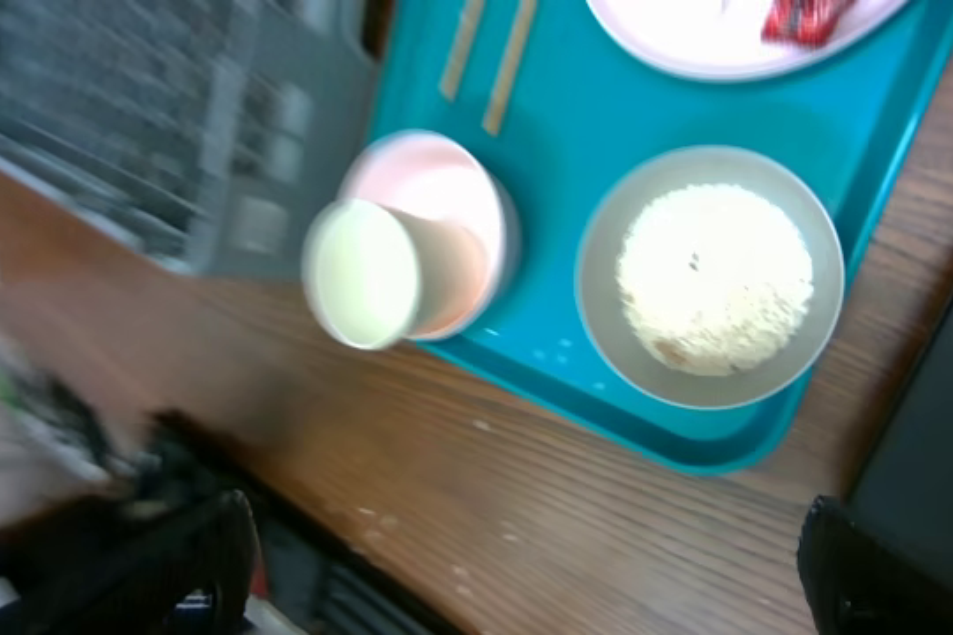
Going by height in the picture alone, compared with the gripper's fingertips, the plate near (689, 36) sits higher.
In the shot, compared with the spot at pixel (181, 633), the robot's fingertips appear higher.
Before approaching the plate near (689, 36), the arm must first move 3.3 inches to the right and 3.2 inches up.
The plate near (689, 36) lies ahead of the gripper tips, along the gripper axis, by 10.0 inches.
